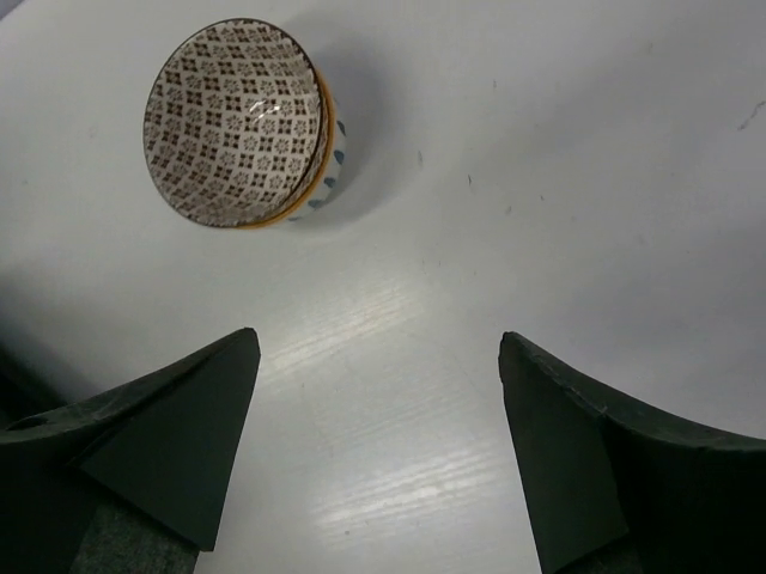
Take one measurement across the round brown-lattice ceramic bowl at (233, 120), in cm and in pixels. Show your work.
Physical size ≈ 11.7 cm
Edges: (197, 31), (276, 221)
Size in the image = sqrt((276 - 197)^2 + (221 - 31)^2) = 206 px
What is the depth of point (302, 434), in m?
0.32
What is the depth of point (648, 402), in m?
0.26
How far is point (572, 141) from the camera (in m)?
0.27
